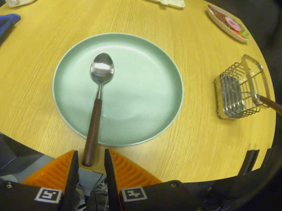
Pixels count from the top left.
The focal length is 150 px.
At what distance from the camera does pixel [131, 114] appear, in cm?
22.8
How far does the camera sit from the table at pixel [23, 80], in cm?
20.8
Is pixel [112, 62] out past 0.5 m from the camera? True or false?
False.
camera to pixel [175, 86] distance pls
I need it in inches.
9.8
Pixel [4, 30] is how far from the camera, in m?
0.192
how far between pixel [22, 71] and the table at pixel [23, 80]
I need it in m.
0.028
